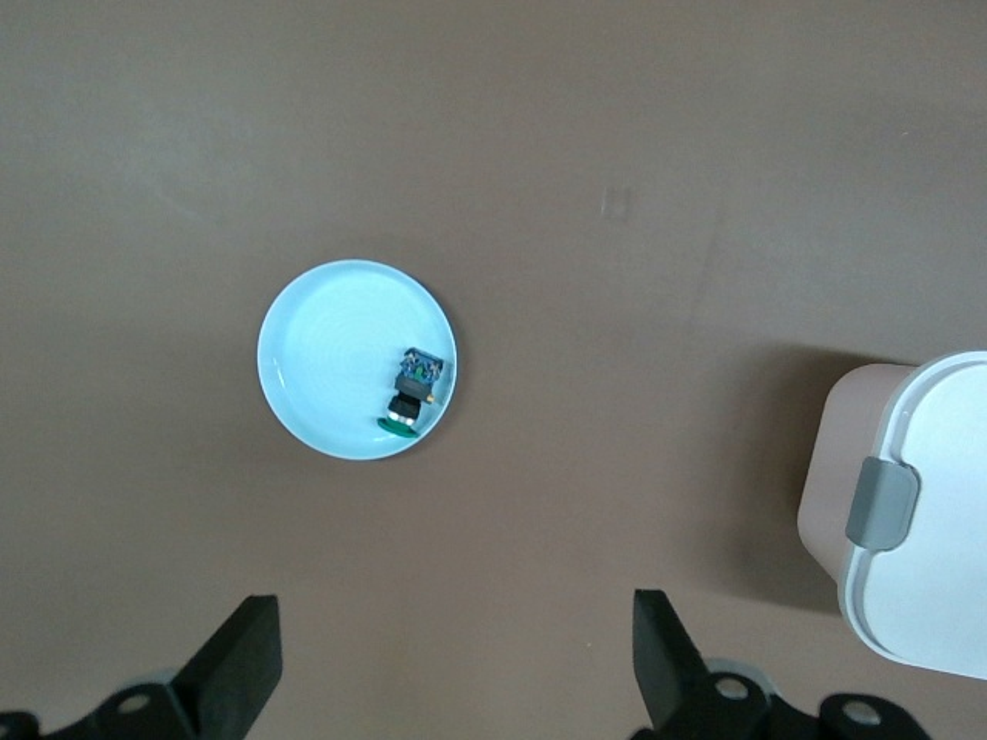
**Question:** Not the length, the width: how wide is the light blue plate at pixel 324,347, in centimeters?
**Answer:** 18.3 cm.

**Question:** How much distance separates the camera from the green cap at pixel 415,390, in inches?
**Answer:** 21.2 in.

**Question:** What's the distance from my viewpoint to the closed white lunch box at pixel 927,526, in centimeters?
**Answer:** 41.9 cm.

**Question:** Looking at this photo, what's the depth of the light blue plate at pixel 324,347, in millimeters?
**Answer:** 559 mm.

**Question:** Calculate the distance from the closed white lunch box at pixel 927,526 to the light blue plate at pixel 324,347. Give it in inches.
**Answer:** 19.9 in.

